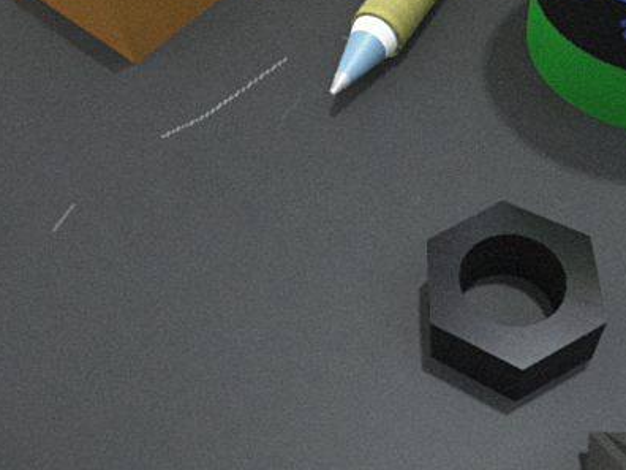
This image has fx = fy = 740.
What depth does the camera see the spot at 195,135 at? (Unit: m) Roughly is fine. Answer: Depth: 0.16 m.
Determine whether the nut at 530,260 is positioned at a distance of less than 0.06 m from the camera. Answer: No.
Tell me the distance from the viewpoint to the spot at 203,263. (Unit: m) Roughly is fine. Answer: Roughly 0.14 m from the viewpoint.
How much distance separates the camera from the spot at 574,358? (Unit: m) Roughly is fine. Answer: 0.12 m.
